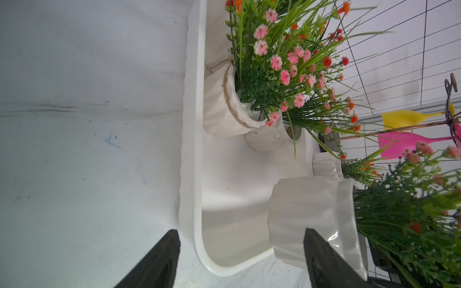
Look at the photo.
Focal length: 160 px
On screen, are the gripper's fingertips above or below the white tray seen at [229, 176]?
The gripper's fingertips appear below the white tray seen at [229, 176] in the image.
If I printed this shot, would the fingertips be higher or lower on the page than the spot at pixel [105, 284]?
In the shot, the fingertips appear higher than the spot at pixel [105, 284].
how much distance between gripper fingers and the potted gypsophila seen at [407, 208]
About 0.144 metres from the potted gypsophila seen at [407, 208].
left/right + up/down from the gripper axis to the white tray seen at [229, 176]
The in-plane displacement from the gripper axis to the white tray seen at [229, 176] amounts to 0.015 metres left and 0.080 metres down.
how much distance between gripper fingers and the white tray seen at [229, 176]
About 0.178 metres from the white tray seen at [229, 176].
